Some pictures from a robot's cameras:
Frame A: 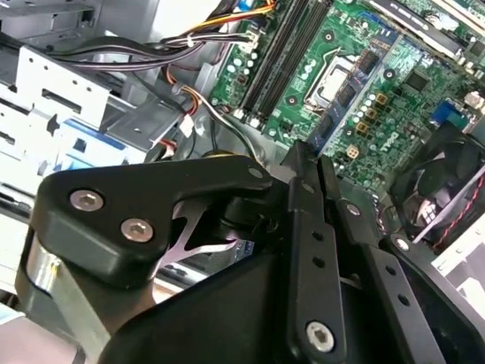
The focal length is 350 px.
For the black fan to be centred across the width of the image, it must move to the left.
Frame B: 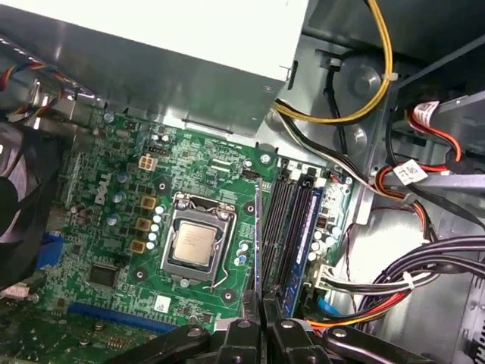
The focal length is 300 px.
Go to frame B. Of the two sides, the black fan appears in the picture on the left.
